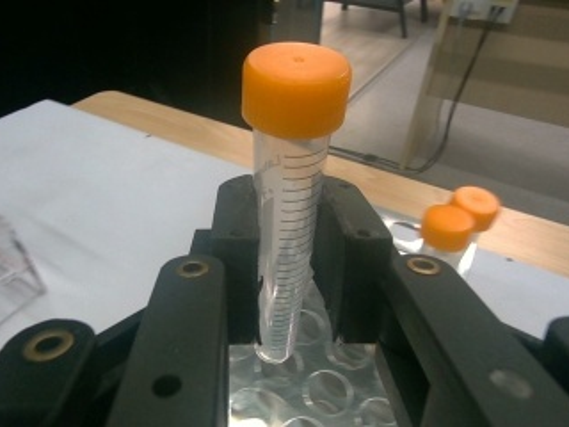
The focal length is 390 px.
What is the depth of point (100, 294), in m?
0.29
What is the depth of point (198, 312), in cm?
6.0
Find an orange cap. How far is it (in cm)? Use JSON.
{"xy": [296, 73], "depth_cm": 6.1}
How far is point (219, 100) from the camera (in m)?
1.52
